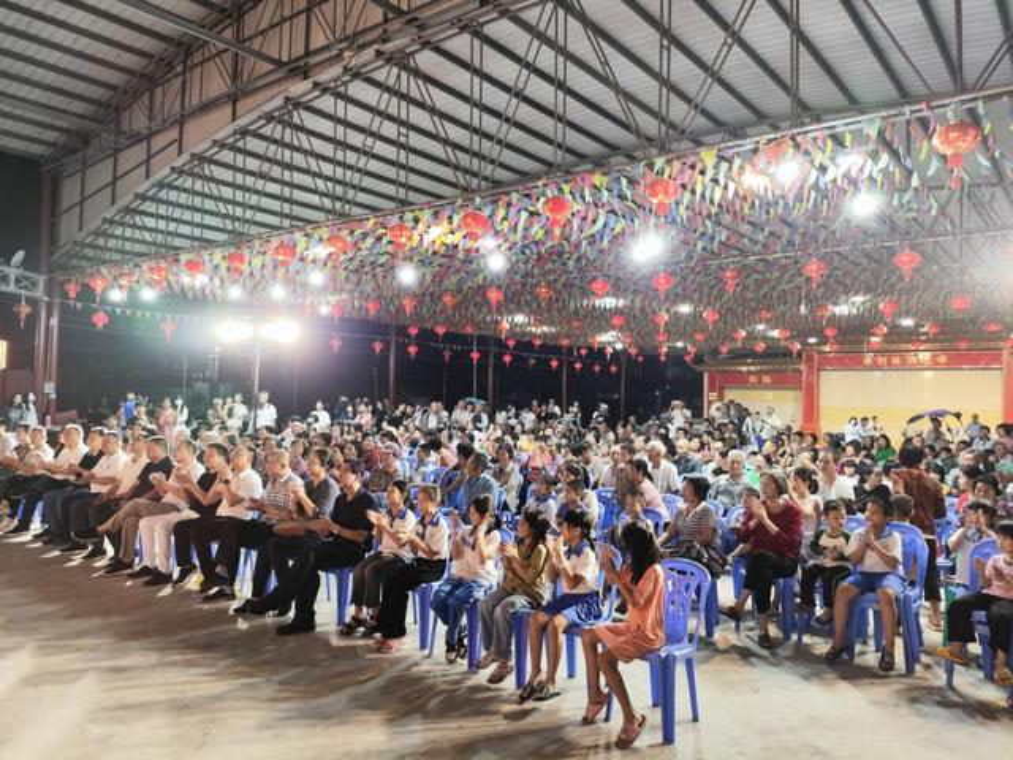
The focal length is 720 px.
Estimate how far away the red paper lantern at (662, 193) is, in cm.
478.9
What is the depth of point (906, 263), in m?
7.209
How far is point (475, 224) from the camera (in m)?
5.945
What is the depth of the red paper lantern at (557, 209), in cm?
548.4
